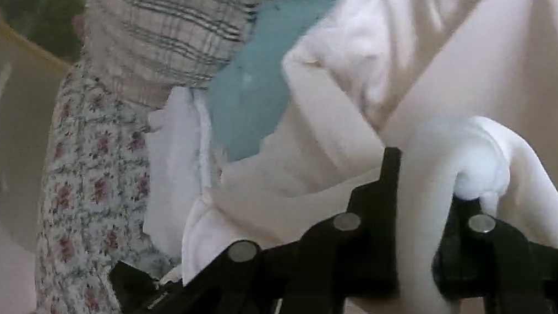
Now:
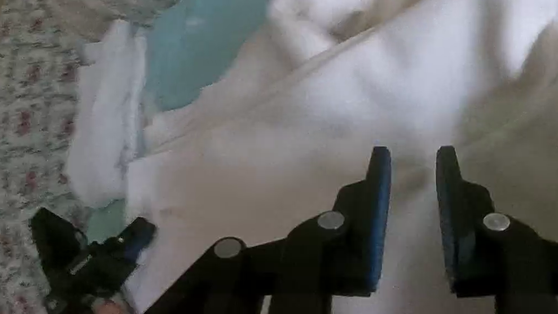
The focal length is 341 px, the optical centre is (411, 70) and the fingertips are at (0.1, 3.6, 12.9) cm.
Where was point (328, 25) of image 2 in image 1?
[346, 70]
